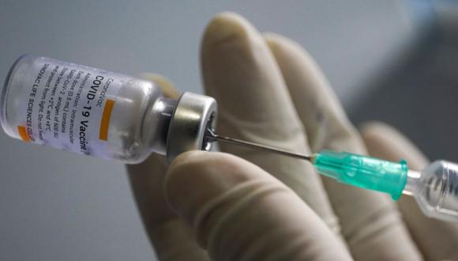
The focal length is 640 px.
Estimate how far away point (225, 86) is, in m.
0.14
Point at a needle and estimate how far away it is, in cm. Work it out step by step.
Location: (253, 145)
Edges: (207, 134), (312, 159)
Size in the image = √((312 - 207)² + (159 - 134)²) = 108 px
Real size ≈ 2.1 cm
Distance = focal length · real size / size in the image = 640 · 2.1 / 108 = 12.4 cm
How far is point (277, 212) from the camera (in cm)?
11.3
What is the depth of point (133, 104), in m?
0.12
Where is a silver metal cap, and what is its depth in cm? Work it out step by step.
Location: (190, 124)
Edges: (170, 161), (205, 96)
Size in the image = √((205 - 170)² + (161 - 96)²) = 74 px
Real size ≈ 1.3 cm
Distance = focal length · real size / size in the image = 640 · 1.3 / 74 = 11.2 cm
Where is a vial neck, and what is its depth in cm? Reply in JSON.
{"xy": [158, 124], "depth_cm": 11.8}
